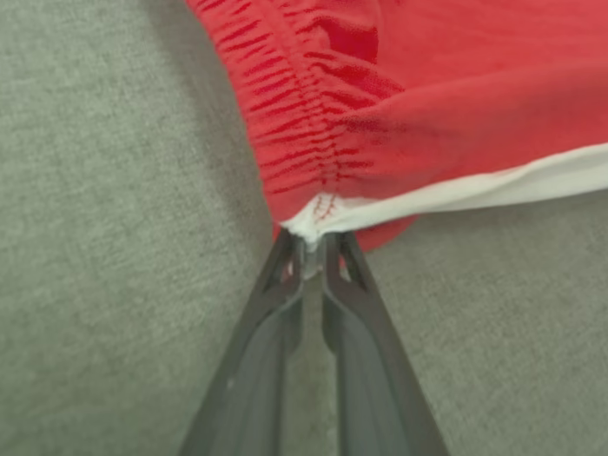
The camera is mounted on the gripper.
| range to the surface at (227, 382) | 2.5 inches |
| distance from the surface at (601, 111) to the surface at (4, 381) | 7.5 inches |
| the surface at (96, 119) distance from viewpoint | 4.0 inches |
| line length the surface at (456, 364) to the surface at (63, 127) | 4.4 inches |
